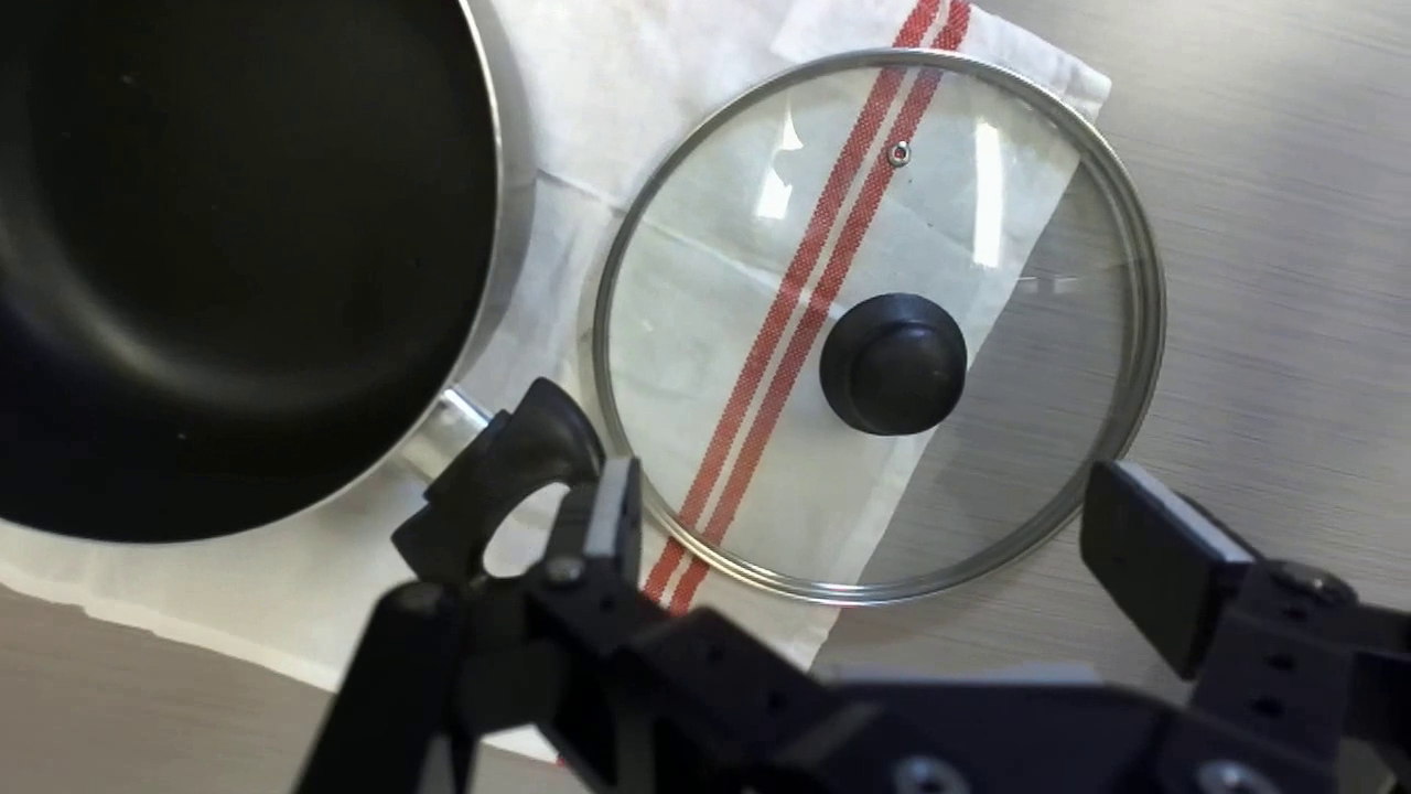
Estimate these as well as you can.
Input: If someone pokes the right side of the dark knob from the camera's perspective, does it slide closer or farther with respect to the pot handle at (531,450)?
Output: closer
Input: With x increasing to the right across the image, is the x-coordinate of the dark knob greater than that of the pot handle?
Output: yes
